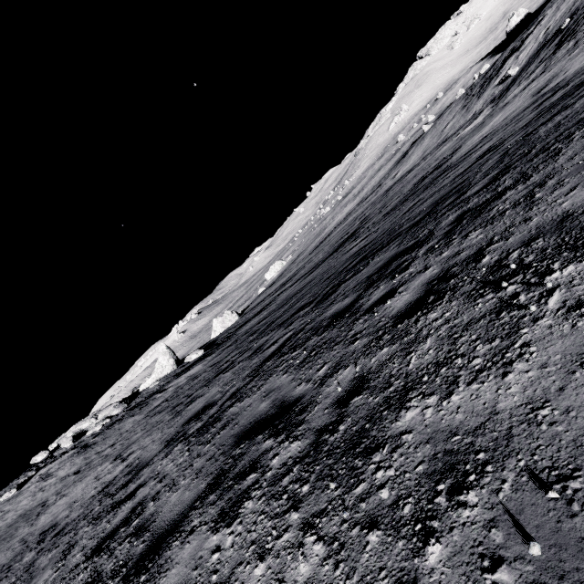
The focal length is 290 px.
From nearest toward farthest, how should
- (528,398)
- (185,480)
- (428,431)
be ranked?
1. (528,398)
2. (428,431)
3. (185,480)

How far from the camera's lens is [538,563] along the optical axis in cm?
104

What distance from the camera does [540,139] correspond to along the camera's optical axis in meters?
6.10

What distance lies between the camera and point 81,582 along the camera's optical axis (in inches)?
152

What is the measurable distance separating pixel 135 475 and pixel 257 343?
468cm

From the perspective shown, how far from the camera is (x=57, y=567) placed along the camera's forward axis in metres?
5.13

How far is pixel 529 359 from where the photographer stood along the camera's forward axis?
1.76 metres

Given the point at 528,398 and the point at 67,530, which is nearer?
the point at 528,398

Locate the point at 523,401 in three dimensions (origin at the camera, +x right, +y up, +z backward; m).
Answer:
(1.25, -0.59, -1.57)

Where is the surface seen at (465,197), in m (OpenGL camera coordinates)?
(3.74, 2.03, -6.29)

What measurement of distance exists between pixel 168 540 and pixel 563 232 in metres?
4.92

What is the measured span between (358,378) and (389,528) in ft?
5.17

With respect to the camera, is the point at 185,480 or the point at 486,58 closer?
the point at 185,480

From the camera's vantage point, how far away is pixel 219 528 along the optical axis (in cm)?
260

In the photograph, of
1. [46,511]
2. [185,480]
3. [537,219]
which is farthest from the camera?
[46,511]

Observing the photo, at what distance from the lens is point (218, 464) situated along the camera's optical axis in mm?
3768

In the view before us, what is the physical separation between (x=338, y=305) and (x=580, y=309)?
15.0 ft

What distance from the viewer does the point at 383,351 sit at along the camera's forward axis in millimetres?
3129

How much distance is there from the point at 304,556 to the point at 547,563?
126cm

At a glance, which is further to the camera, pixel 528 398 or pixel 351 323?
pixel 351 323

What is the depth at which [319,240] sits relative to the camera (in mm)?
54844

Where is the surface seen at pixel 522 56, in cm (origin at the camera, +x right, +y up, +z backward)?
(2075, 2124, -2630)

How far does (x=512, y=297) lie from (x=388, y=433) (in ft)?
4.86
